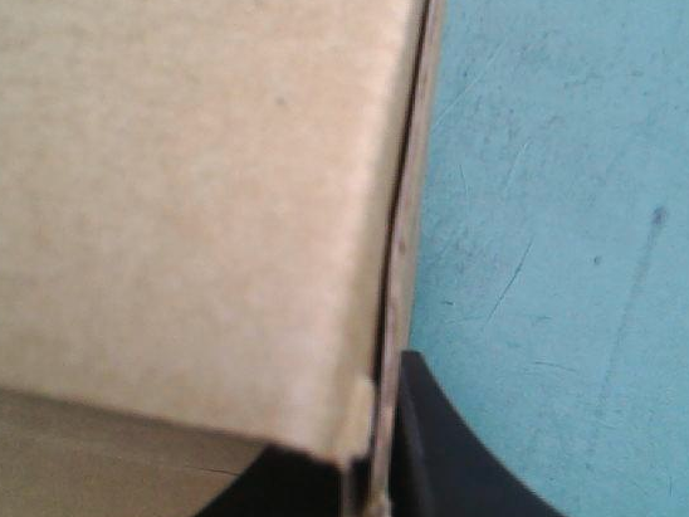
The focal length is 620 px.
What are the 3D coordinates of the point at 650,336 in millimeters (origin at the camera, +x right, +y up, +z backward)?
(141, -36, -285)

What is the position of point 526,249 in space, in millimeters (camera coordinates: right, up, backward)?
(88, 4, -298)

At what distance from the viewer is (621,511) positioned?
272 mm

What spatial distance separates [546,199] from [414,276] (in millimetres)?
76

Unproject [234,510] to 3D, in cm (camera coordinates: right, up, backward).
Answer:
(-1.2, -2.8, -7.2)

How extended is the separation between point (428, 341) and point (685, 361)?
116mm

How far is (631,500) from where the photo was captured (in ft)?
0.894

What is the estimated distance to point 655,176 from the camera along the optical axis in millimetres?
301

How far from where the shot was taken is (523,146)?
309 millimetres

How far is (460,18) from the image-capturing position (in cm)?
32.8

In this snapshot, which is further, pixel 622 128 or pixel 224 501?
pixel 622 128

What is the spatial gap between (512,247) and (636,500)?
0.401ft

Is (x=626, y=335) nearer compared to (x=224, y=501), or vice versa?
(x=224, y=501)

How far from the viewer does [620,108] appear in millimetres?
310

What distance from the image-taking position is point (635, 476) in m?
0.274

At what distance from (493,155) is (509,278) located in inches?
2.49

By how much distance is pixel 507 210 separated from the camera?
0.994ft

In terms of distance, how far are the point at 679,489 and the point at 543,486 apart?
0.191 ft

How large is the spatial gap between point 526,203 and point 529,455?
118mm

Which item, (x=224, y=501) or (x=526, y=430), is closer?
(x=224, y=501)

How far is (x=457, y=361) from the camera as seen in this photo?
0.289 m
